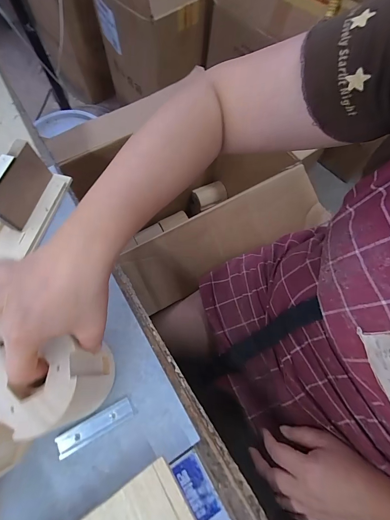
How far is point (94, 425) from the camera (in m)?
0.269
